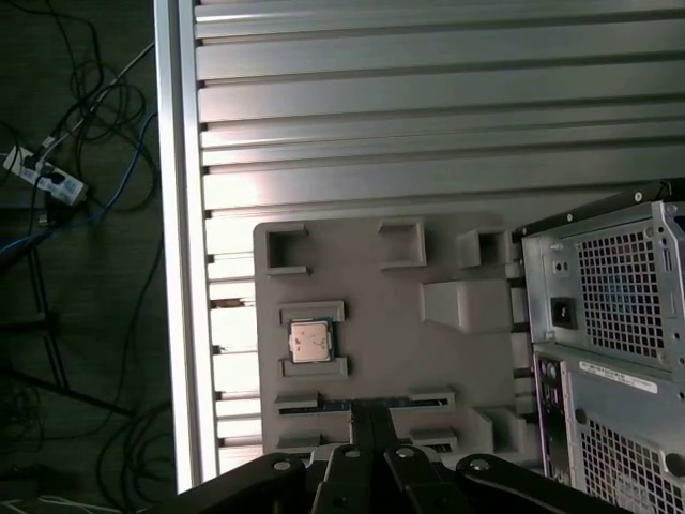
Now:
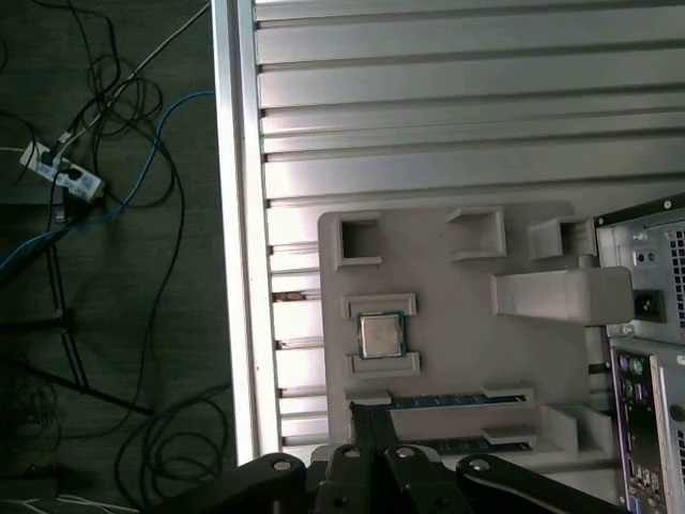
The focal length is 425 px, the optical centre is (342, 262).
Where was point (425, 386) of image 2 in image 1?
[353, 389]
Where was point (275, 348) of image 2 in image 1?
[213, 353]
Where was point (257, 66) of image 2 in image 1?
[198, 82]
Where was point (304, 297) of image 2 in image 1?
[242, 303]
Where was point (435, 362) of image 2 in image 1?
[364, 366]
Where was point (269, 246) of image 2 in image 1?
[208, 255]
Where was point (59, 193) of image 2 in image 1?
[41, 197]
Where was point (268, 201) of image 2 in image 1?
[208, 212]
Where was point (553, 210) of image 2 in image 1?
[481, 220]
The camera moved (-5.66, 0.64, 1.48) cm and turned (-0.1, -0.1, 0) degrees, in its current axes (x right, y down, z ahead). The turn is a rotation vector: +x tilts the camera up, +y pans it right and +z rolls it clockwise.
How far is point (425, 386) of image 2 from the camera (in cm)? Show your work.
In image 1: (353, 389)
Lens distortion: small
With the camera's turn undone = (353, 389) rotated by (0.1, 0.1, 0) degrees = (354, 388)
Shift in x = 354 - 425 = -71 px
Pixels from centre = 354 - 342 = 12 px
Depth = (focal length * move right - pixels from centre * move ahead) / shift = (425 * (-5.66) - 12 * 1.48) / (-71) = (-2405.5 - 17.76) / (-71) = -2423.26 / (-71) = 34.1 cm
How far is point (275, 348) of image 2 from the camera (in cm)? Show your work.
In image 1: (213, 353)
Lens distortion: small
With the camera's turn undone = (213, 353) rotated by (0.1, 0.1, 0) degrees = (214, 352)
Shift in x = 214 - 275 = -61 px
Pixels from centre = 214 - 342 = -128 px
Depth = (focal length * move right - pixels from centre * move ahead) / shift = (425 * (-5.66) - (-128) * 1.48) / (-61) = (-2405.5 - (-189.44)) / (-61) = -2216.06 / (-61) = 36.3 cm
